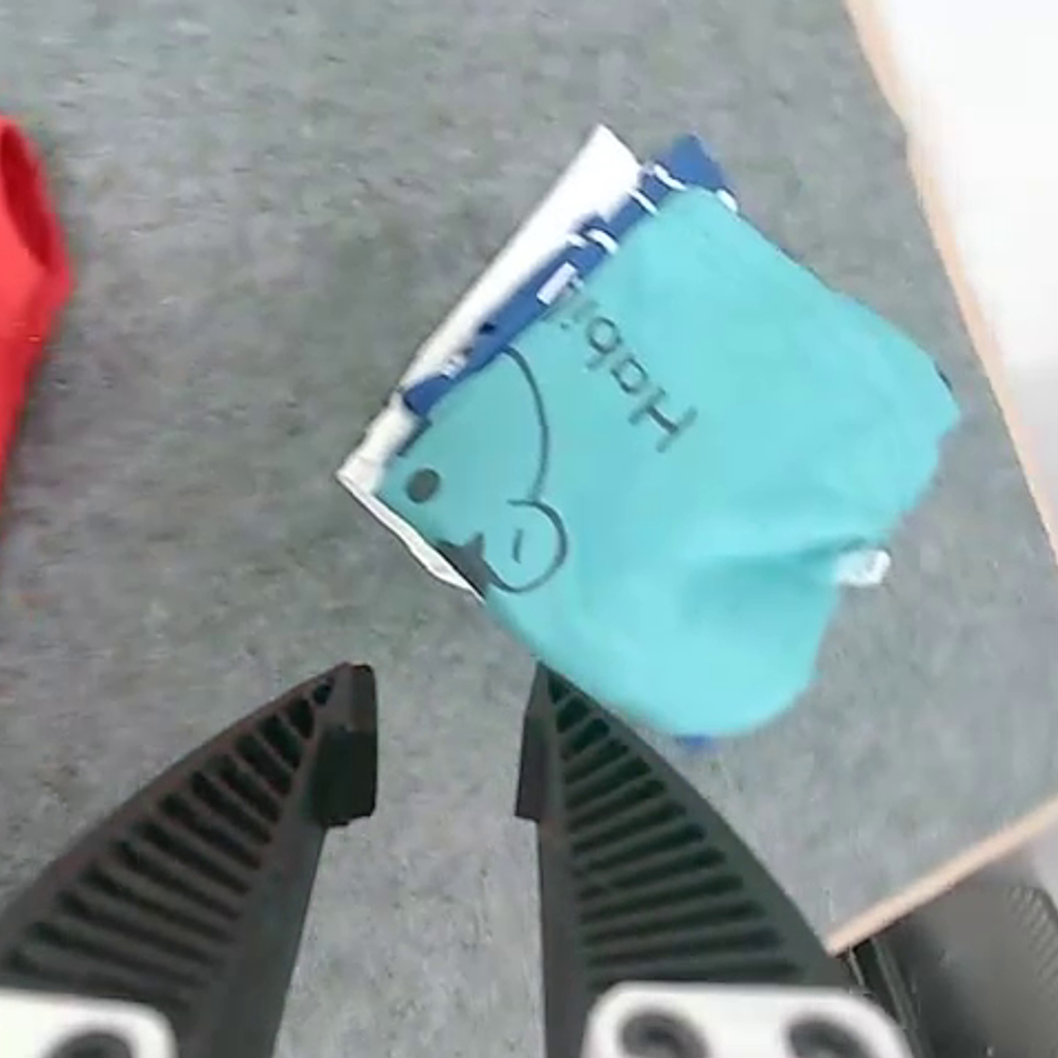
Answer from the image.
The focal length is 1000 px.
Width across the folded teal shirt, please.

6.6 inches.

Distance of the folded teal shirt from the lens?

12.5 inches.

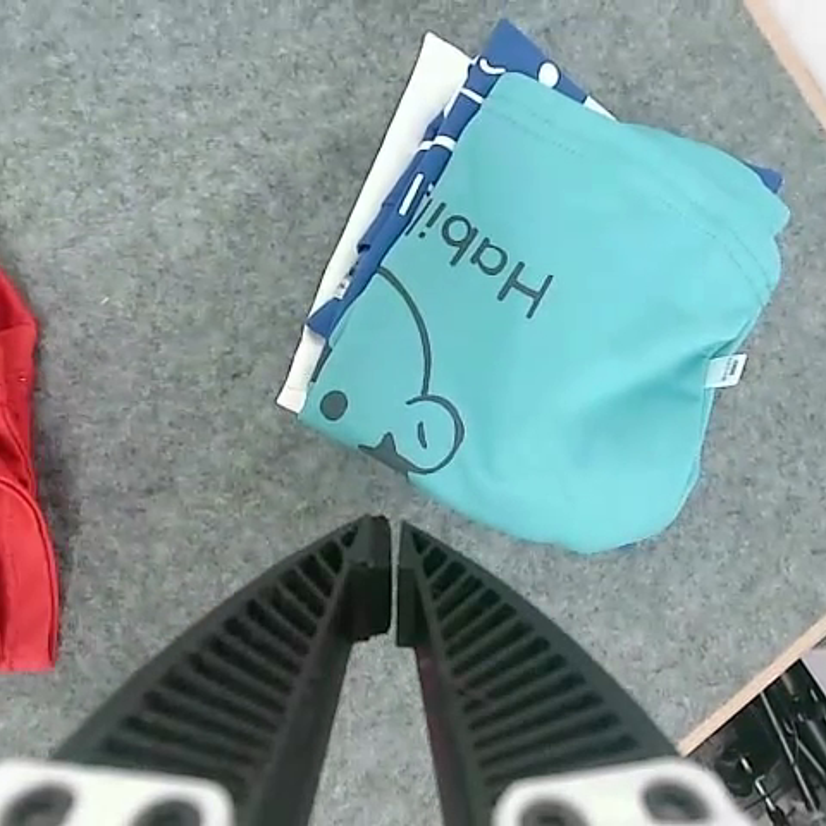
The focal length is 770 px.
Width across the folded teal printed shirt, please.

5.1 inches.

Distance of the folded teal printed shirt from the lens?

11.4 inches.

